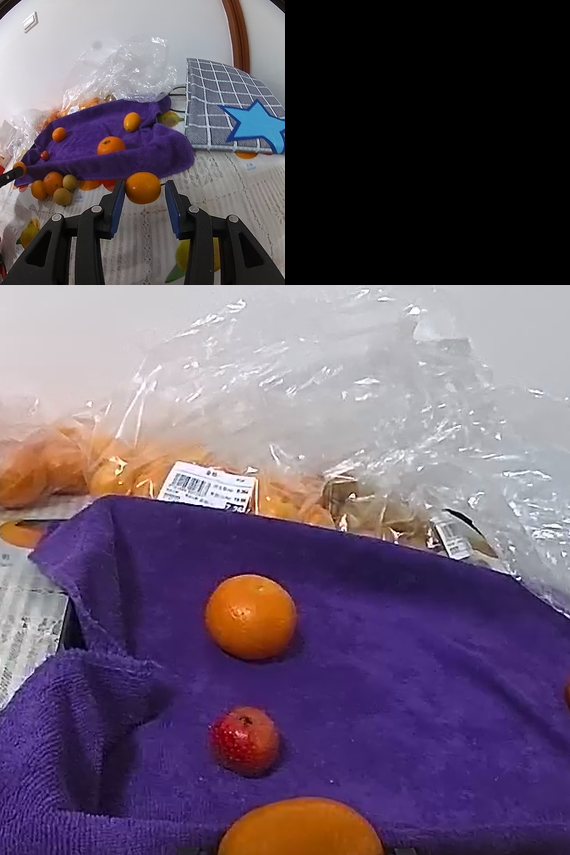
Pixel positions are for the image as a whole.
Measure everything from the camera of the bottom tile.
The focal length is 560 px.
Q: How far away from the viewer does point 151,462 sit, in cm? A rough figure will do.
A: Point 151,462 is at a depth of 37 centimeters.
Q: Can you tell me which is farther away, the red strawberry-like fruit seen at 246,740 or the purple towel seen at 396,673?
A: As for the red strawberry-like fruit seen at 246,740 and the purple towel seen at 396,673, the farther away is the purple towel.
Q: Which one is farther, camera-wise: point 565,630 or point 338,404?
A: Of the pair point 565,630 and point 338,404, the one farther out is point 338,404.
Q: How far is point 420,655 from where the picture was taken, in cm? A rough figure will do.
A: In this image, the depth of point 420,655 is roughly 29 centimeters.
